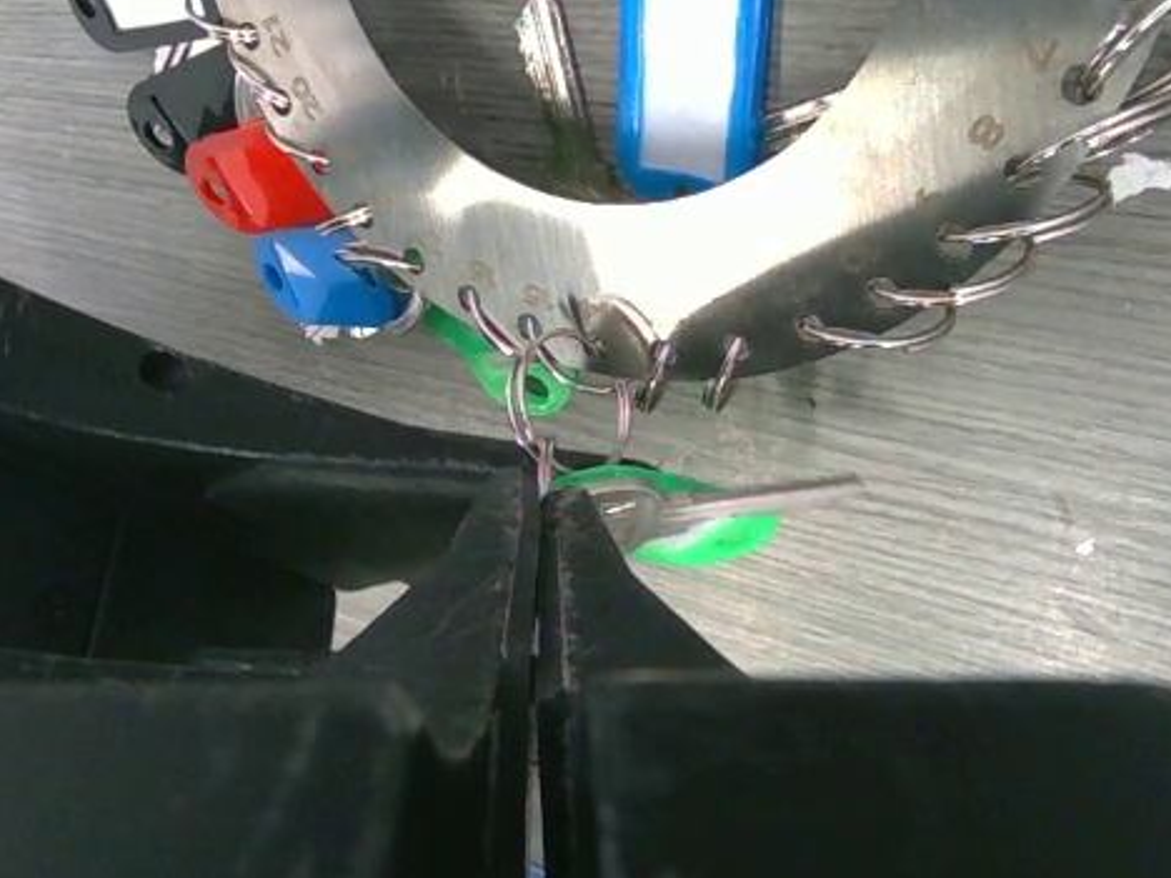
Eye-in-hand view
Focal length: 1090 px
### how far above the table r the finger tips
50 mm

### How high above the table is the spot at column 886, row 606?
0 mm

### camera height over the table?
140 mm

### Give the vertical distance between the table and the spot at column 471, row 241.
20 mm

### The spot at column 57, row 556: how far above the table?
83 mm

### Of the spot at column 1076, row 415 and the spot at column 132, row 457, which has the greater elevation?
The spot at column 132, row 457

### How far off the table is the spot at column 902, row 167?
17 mm

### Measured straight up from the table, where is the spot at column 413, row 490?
51 mm

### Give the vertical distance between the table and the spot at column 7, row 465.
80 mm

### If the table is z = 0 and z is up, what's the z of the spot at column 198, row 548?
64 mm

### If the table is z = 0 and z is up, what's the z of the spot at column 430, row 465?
48 mm

